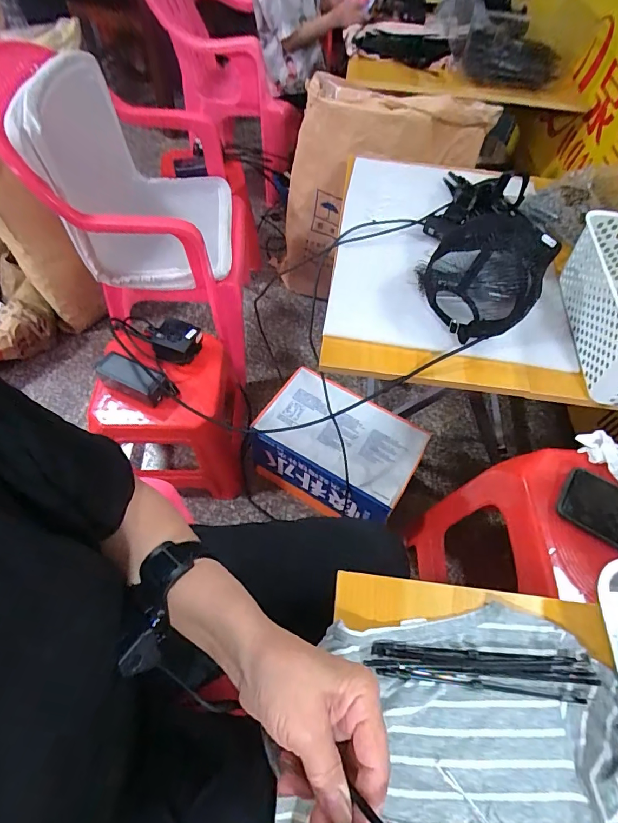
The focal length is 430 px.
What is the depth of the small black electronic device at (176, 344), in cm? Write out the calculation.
Edges: (149, 340), (201, 340)
Physical size ≈ 10.7 cm
Apparent size = 201 − 149 = 52 px
Distance = focal length × physical size / apparent size = 430 × 10.7 / 52 = 88.5 cm
